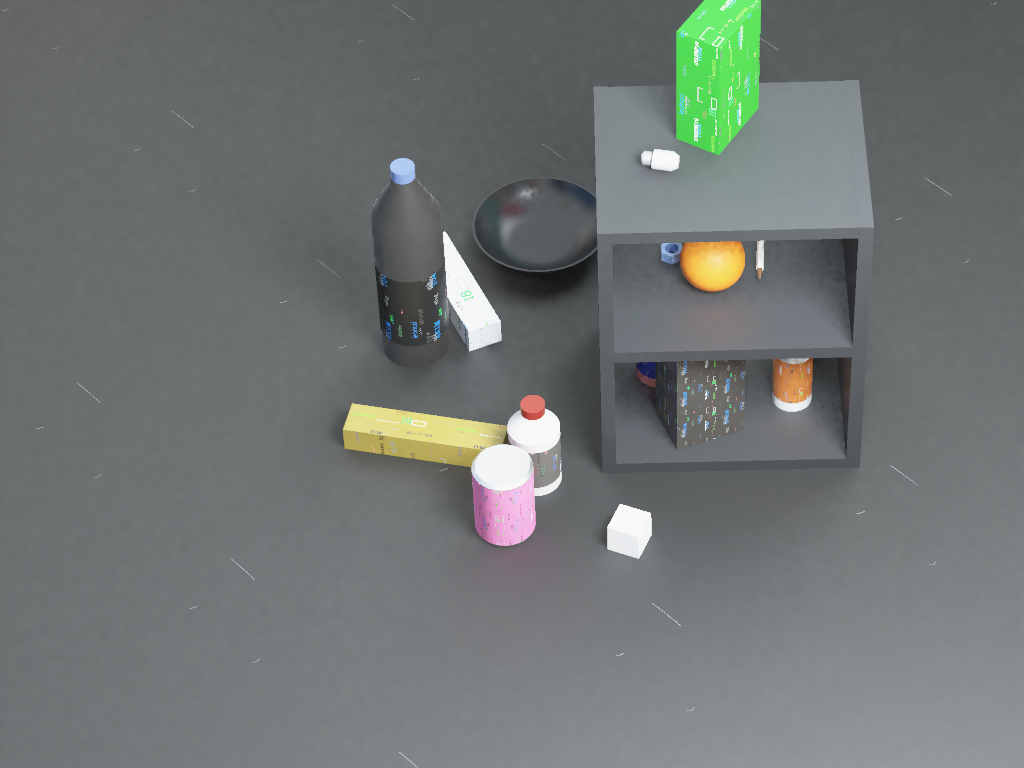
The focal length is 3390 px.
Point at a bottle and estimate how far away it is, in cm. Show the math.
Position in the image: (410, 270)
Endpoints: (375, 265), (444, 260)
Span in pixels = √((444 - 375)² + (265 - 260)²) = 69 px
True span ≈ 8.6 cm
Distance from the camera = focal length × true span / span in pixels = 3390 × 8.6 / 69 = 422.5 cm
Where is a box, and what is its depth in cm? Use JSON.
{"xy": [717, 72], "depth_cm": 388.1}
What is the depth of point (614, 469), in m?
4.188
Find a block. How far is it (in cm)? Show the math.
Position in the image: (629, 531)
Endpoints: (622, 553), (635, 508)
Span in pixels = √((635 - 622)² + (553 - 508)²) = 47 px
True span ≈ 5.7 cm
Distance from the camera = focal length × true span / span in pixels = 3390 × 5.7 / 47 = 411.1 cm
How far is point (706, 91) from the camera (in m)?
3.912
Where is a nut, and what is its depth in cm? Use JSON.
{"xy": [671, 256], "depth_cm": 412.4}
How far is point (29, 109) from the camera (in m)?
4.688
